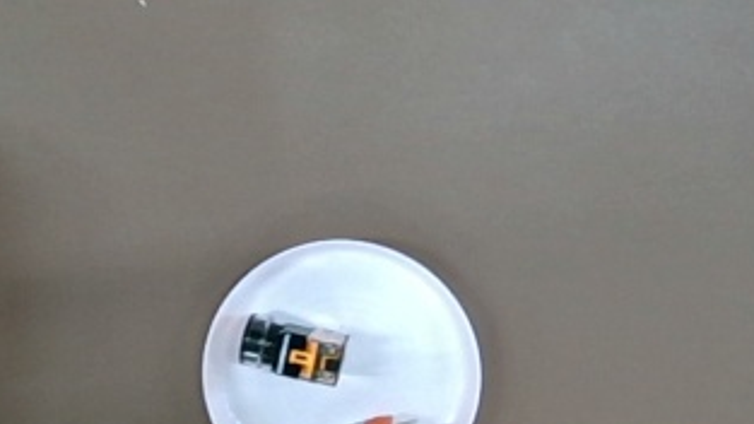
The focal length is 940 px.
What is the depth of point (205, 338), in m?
0.637
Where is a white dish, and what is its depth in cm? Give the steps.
Position in the image: (410, 362)
Endpoints: (203, 375), (480, 375)
Size in pixels = 480 - 203 = 277 px
True size ≈ 18.5 cm
Distance from the camera = focal length × true size / size in pixels = 940 × 18.5 / 277 = 62.8 cm
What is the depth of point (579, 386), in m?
0.634
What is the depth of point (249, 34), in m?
0.605
